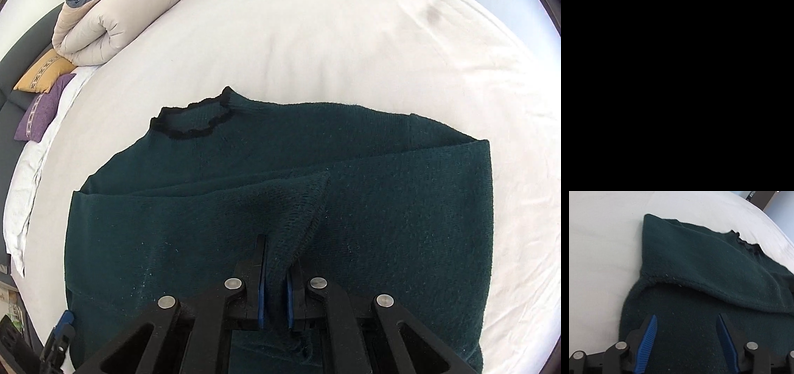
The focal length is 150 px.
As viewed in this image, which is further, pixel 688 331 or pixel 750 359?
pixel 688 331

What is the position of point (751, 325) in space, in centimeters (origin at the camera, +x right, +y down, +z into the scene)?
(9.5, 5.9, 18.6)

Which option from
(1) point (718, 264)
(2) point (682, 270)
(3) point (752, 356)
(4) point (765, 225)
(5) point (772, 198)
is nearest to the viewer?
(3) point (752, 356)

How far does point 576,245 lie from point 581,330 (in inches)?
4.58

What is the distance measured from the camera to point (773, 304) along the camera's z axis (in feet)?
0.706

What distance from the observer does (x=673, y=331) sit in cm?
14.0

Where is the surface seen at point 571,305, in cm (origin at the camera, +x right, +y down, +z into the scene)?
(-10.5, 2.3, 11.8)

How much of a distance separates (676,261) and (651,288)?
4.7 cm

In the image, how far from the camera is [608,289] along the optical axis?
14.8cm

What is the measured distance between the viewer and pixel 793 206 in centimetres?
142.9

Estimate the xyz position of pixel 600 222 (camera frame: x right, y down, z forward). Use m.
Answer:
(-0.133, -0.096, 0.211)

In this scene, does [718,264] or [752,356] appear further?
[718,264]

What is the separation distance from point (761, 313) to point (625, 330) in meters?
0.188

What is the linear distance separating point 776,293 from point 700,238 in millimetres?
166

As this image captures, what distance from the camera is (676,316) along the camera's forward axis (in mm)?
152

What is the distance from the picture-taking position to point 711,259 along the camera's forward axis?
223 millimetres

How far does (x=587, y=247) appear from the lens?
0.554 feet

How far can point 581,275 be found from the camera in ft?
0.467

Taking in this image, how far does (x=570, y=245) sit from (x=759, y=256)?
397 millimetres

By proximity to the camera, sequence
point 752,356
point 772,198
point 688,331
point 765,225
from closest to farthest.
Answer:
1. point 752,356
2. point 688,331
3. point 765,225
4. point 772,198

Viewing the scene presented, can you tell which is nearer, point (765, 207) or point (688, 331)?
point (688, 331)

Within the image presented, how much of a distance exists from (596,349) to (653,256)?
123 mm

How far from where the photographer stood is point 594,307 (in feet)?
0.421
